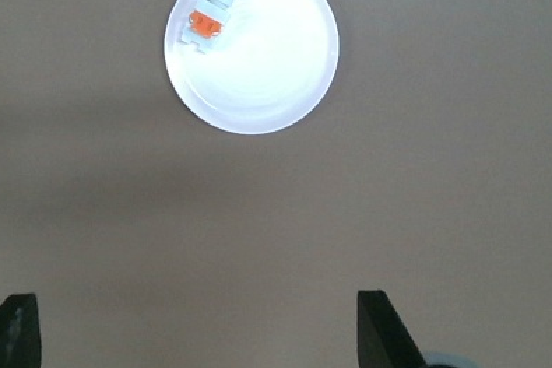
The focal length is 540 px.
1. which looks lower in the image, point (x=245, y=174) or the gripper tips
the gripper tips
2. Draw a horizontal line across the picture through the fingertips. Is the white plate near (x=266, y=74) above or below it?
above
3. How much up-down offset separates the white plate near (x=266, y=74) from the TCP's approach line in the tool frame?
1.7 in up
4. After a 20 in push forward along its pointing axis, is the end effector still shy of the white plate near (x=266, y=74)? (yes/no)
no
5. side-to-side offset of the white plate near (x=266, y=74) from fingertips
2.0 in right
